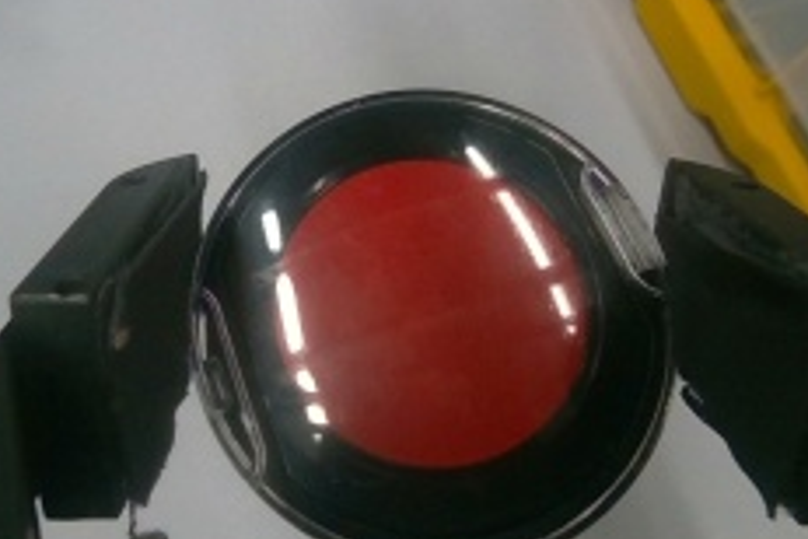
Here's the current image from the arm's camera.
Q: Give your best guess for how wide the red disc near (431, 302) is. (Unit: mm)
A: 33 mm
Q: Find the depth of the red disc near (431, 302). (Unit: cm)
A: 8.1 cm
